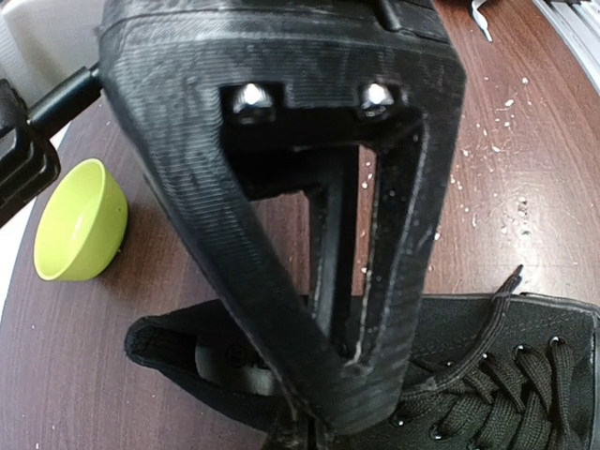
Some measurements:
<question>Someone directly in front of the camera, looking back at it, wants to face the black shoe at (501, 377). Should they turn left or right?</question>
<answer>Left.</answer>
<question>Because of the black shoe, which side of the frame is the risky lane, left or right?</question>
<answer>Right.</answer>
